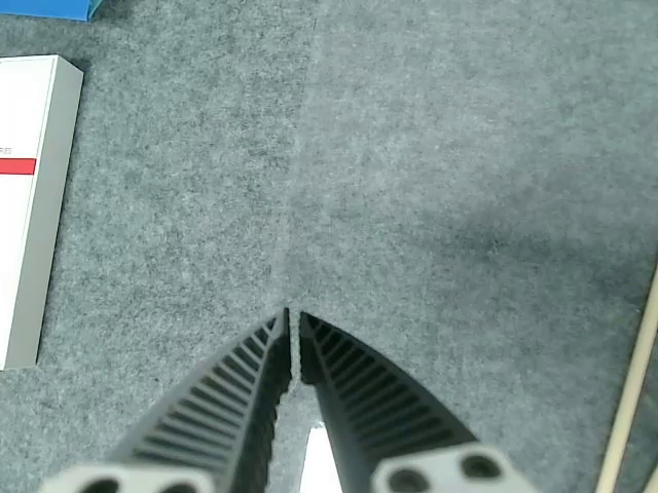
At what distance from the camera does the white box located at (32,195) appear in inches?
=> about 10.5in
What is the distance between the camera and the surface at (131,444) in inches?
=> about 3.1in
What's the length of the vector from the white box located at (32,195) to the surface at (465,450) in inches?
=> about 11.0in
Figure out whether the surface at (473,103) or the surface at (222,422) is nearer the camera.
=> the surface at (222,422)
Between the surface at (561,62) and the surface at (106,237), which is further from where the shot was taken?
=> the surface at (106,237)
